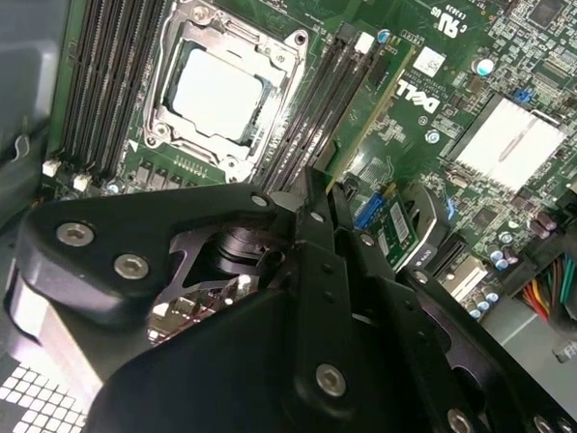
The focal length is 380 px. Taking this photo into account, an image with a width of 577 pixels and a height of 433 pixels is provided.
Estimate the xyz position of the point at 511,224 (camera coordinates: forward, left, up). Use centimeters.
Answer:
(24.5, -14.5, -0.5)

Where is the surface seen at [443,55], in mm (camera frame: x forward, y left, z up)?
(200, -82, 85)

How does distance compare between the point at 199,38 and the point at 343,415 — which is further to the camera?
the point at 199,38

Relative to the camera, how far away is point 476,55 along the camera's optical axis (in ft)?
0.650

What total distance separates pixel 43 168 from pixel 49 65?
0.202 ft

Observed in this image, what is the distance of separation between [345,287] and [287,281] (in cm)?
1.4

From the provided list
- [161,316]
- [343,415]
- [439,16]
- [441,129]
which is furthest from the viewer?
[161,316]

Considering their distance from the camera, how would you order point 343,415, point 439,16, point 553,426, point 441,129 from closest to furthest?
point 343,415 < point 553,426 < point 439,16 < point 441,129

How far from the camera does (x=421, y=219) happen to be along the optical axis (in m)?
0.186

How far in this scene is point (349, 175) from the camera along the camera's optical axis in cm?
24.0

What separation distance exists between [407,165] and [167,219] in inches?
7.05

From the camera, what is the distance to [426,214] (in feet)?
0.605

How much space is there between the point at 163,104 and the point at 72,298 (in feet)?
0.583

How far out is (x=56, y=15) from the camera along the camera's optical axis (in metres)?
0.201

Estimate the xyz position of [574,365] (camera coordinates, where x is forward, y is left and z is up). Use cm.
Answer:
(20.9, -15.8, -8.3)

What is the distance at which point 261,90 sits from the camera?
0.212 metres

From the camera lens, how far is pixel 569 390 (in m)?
0.205

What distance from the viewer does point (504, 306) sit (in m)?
0.268

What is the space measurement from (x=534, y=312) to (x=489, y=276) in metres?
0.034

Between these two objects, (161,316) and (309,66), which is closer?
(309,66)

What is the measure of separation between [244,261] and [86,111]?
17.8cm

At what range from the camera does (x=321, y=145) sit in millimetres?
229

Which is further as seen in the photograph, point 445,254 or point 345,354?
point 445,254
